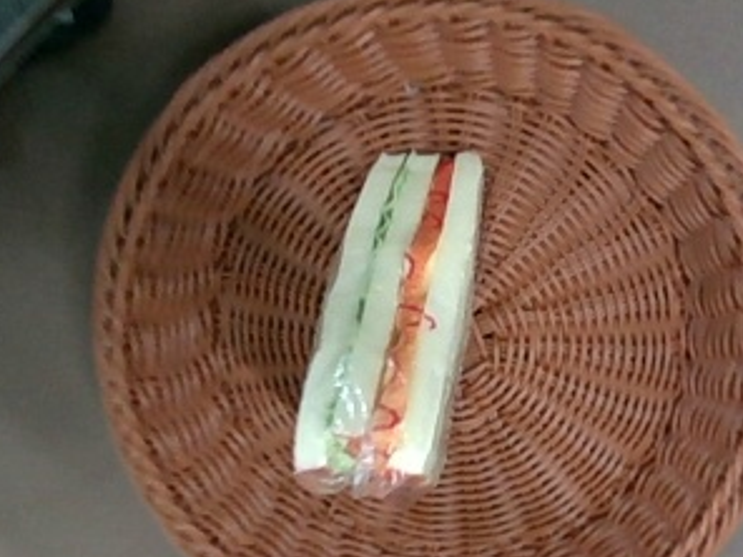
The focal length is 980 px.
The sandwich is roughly 55 mm across.
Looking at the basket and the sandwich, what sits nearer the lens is the sandwich.
